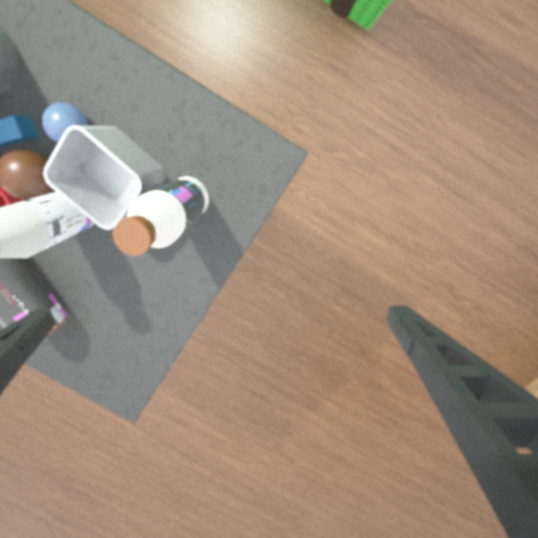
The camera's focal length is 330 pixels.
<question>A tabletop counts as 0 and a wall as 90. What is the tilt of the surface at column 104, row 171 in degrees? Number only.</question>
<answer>0</answer>
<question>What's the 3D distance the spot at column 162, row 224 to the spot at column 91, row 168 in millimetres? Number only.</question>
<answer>181</answer>
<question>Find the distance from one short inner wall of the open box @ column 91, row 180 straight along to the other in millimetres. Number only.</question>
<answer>83</answer>
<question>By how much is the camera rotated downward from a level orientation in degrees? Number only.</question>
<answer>66</answer>
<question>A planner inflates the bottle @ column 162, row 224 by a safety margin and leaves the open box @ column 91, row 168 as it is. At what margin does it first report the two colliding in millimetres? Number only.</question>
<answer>9</answer>
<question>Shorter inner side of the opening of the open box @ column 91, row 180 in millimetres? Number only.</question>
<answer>67</answer>
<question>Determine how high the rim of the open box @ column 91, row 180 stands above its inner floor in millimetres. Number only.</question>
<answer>65</answer>
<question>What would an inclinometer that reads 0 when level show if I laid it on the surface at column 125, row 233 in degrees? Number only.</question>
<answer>0</answer>
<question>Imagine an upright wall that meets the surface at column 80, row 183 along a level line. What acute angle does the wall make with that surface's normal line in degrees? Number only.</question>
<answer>90</answer>
